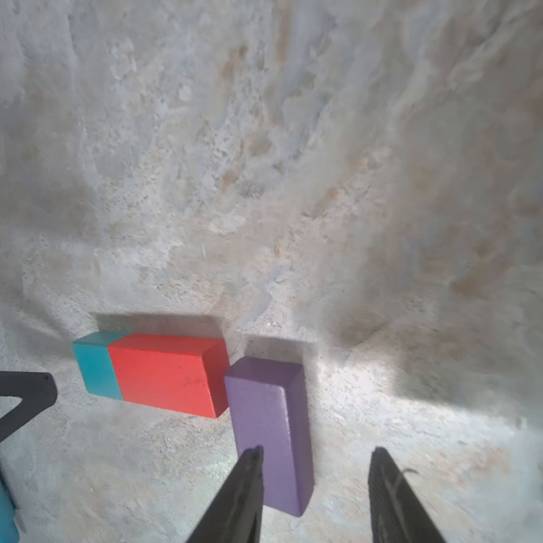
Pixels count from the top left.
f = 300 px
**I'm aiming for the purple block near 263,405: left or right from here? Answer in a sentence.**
To center on the purple block, the arm must translate left.

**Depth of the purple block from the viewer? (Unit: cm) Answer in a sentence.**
The depth of the purple block is 12.0 cm.

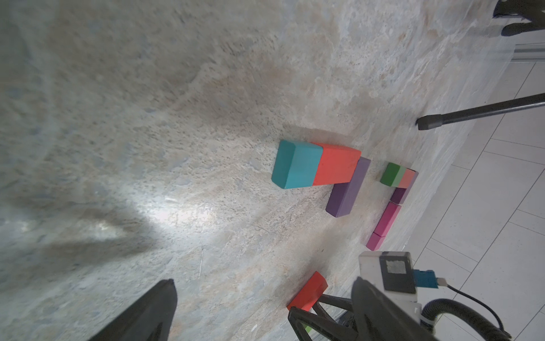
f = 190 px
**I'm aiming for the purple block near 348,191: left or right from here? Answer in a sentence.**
To center on the purple block near 348,191, the arm must translate right.

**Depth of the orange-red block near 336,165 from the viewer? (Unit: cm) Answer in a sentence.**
The depth of the orange-red block near 336,165 is 15.5 cm.

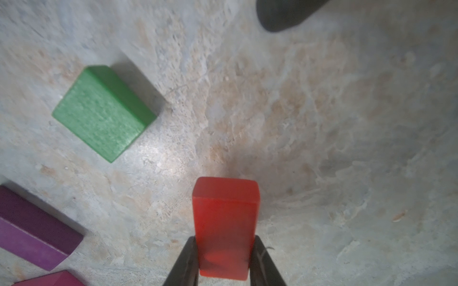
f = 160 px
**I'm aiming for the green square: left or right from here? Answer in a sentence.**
To center on the green square, the arm must translate left.

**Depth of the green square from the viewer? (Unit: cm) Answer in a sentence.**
The depth of the green square is 7.3 cm.

